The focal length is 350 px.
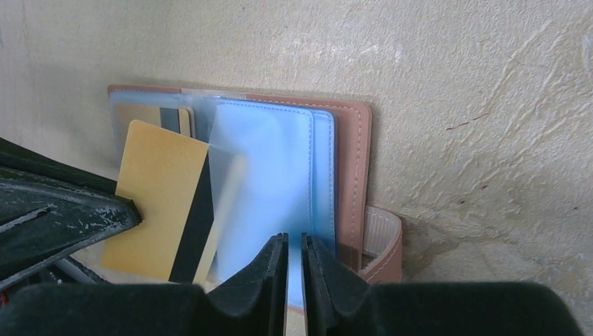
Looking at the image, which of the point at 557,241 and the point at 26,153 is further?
the point at 26,153

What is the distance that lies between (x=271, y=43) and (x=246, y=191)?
0.066 m

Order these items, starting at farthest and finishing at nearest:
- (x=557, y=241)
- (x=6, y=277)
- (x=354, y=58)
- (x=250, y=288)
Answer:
(x=6, y=277) → (x=354, y=58) → (x=557, y=241) → (x=250, y=288)

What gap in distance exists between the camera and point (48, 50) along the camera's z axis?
0.814 feet

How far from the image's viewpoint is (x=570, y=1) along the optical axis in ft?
0.313

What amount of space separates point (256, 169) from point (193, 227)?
50 millimetres

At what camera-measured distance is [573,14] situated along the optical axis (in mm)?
95

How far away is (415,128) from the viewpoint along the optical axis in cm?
12.5

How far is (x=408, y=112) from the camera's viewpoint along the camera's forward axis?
0.411 feet

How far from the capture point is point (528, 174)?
0.109 m

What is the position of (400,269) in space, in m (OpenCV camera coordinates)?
(0.041, 0.040, 0.137)

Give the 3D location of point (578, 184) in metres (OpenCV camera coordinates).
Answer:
(0.085, 0.005, 0.103)

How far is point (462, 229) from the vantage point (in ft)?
0.407

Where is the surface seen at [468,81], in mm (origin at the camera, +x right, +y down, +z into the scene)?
(56, -28, 113)

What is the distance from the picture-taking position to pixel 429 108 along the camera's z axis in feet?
0.397

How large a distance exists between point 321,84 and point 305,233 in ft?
0.203

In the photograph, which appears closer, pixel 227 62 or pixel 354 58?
pixel 354 58

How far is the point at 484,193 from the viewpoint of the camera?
0.117 metres

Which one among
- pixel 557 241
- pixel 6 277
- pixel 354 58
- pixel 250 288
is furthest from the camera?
pixel 6 277

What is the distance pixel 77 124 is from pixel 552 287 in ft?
0.937

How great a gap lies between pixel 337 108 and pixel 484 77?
52 millimetres

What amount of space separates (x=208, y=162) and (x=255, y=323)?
0.370 ft
